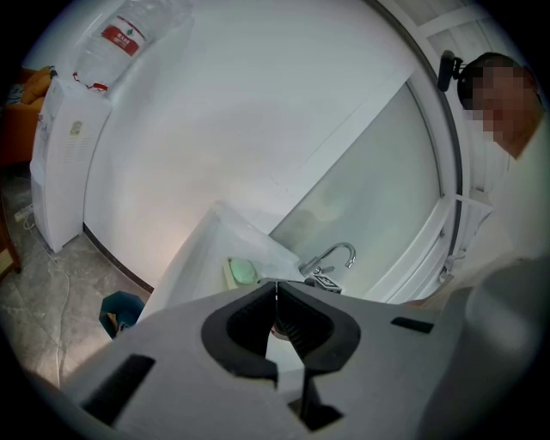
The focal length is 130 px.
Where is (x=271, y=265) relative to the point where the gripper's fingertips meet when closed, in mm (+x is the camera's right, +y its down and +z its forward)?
(-19, 138, 403)

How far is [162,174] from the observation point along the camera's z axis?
40.5 cm

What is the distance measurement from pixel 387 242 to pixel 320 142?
1176mm

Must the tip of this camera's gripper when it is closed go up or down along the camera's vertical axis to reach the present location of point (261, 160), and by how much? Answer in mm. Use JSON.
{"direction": "up", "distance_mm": 272}

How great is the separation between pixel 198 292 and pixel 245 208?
354 mm

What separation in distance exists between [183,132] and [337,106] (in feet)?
2.043

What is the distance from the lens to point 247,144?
1.395ft

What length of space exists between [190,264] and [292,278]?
45.2 centimetres

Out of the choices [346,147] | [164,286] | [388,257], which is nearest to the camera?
[164,286]

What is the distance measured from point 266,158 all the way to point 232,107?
0.231 metres

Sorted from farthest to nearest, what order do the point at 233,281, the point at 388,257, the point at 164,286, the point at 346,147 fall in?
the point at 388,257 → the point at 346,147 → the point at 233,281 → the point at 164,286

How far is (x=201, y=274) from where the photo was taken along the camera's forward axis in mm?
233

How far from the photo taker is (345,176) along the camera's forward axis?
0.695 m

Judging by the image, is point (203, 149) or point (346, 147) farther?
point (346, 147)

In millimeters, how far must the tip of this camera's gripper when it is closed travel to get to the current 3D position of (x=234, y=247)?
337

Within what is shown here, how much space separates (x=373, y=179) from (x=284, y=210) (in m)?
0.697

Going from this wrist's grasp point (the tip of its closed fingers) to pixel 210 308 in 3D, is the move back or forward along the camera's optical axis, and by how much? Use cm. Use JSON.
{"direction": "back", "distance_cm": 4.6}

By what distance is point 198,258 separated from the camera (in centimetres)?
25.3

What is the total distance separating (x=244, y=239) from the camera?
501 mm

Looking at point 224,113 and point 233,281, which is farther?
point 224,113

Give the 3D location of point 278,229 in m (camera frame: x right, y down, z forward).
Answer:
(0.019, 0.055, 0.734)

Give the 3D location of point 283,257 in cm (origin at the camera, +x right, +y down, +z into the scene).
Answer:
(4.0, 17.8, 59.2)

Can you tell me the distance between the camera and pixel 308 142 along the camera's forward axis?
1.488ft

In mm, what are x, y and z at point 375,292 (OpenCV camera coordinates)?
(1229, 899, 1229)

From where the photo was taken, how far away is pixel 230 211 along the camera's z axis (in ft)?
1.587

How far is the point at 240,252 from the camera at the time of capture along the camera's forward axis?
0.424 m

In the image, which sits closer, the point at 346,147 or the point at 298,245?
the point at 346,147
